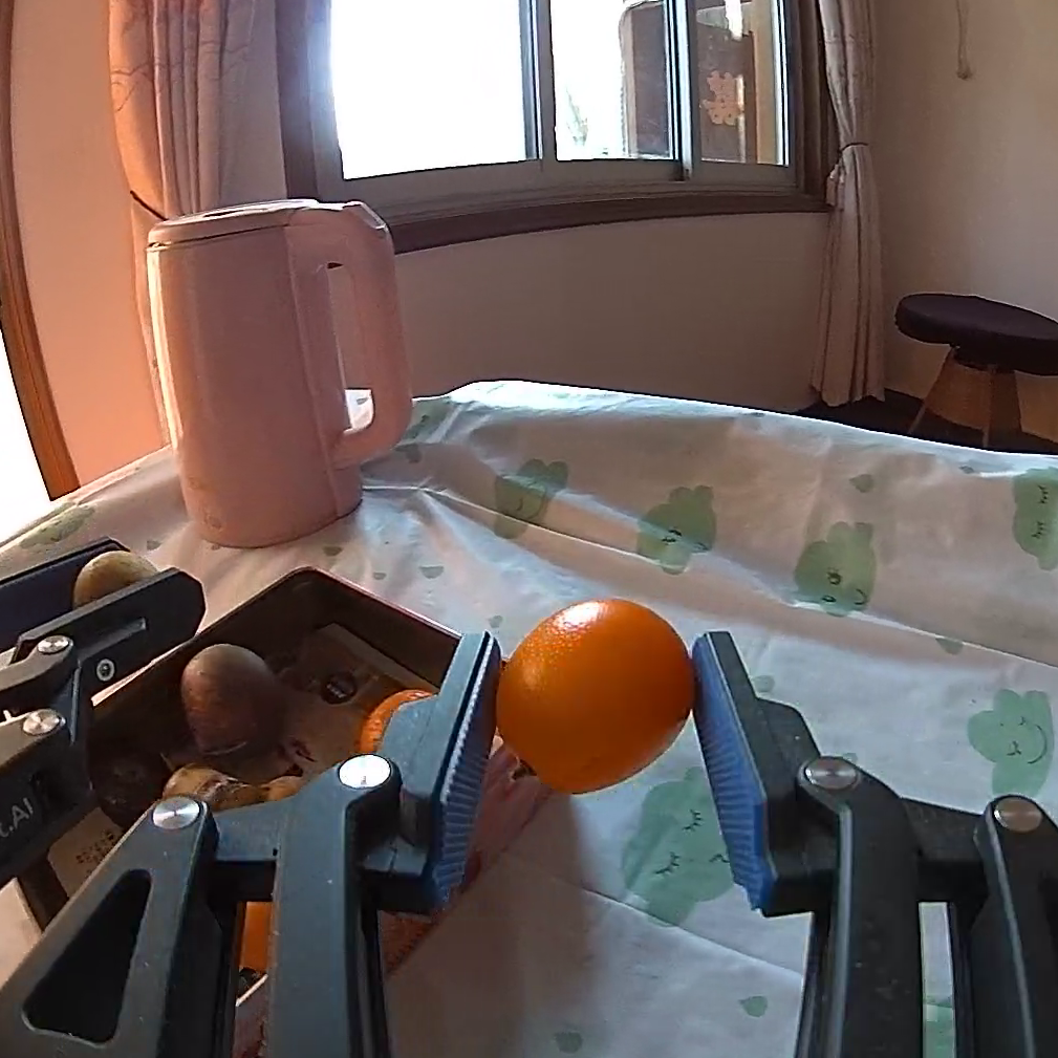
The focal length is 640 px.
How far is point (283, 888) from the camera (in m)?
0.05
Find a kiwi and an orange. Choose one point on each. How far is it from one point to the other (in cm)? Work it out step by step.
Kiwi: pixel (230, 690), depth ≈ 21.6 cm
Orange: pixel (597, 690), depth ≈ 10.4 cm
Difference in the image plane ≈ 15.1 cm
Depth difference = 21.6 - 10.4 = 11.2 cm
Total distance = √(difference in the image plane² + depth difference²) = √(15.1² + 11.2²) = 18.8 cm
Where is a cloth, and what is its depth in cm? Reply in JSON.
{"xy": [976, 624], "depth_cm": 27.9}
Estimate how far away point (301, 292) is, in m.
0.35
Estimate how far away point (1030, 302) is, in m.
1.86
